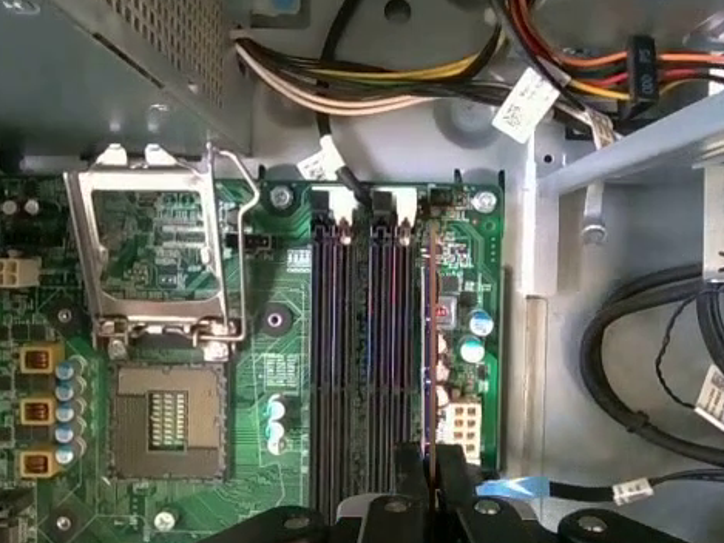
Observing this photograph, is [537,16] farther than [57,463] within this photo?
No

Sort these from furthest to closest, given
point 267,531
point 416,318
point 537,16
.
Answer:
point 416,318 > point 537,16 > point 267,531

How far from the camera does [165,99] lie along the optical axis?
144mm

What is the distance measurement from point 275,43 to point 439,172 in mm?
76

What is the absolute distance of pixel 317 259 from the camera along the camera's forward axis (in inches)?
8.35

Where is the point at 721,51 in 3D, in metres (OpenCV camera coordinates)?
(0.122, -0.075, 0.201)

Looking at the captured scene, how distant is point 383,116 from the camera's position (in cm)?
22.5

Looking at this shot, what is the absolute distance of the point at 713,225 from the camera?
0.172 meters

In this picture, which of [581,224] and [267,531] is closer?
[267,531]

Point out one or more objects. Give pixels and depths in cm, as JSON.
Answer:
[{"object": "ram", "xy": [428, 358], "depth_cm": 20.7}]

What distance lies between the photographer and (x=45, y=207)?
0.700ft

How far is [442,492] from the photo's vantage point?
5.11 inches

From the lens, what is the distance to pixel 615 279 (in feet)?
0.752

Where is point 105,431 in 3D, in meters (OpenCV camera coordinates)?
(-0.091, 0.057, 0.220)

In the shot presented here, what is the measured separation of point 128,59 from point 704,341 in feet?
0.647

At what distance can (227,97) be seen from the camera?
0.193 metres

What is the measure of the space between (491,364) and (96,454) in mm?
145

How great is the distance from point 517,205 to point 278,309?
9.5 cm
